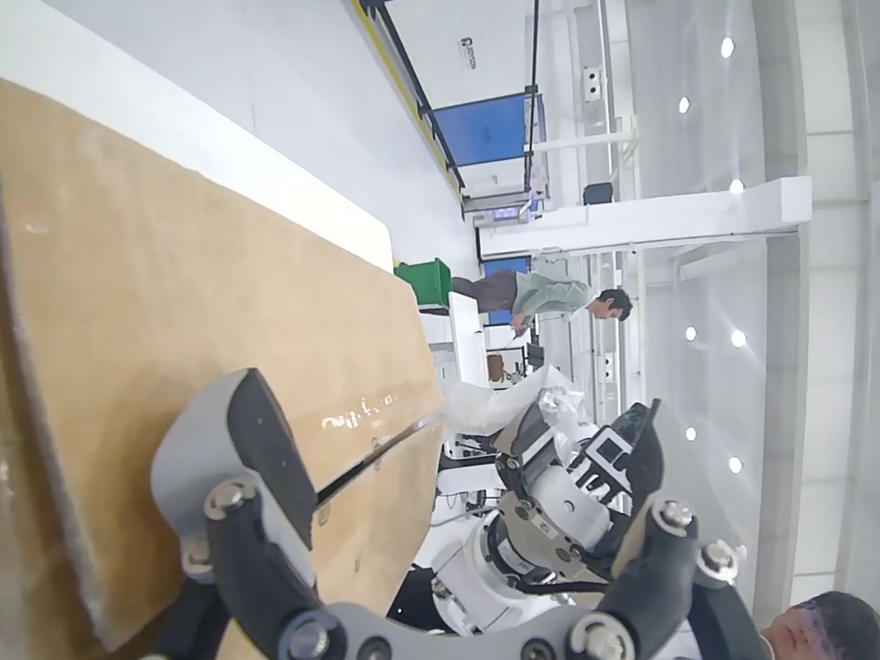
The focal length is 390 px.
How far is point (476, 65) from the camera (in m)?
3.10
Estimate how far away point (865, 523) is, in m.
3.82
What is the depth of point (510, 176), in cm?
507.0
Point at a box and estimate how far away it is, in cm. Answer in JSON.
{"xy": [90, 281], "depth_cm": 8.8}
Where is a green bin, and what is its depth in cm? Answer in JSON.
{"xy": [432, 281], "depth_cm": 204.0}
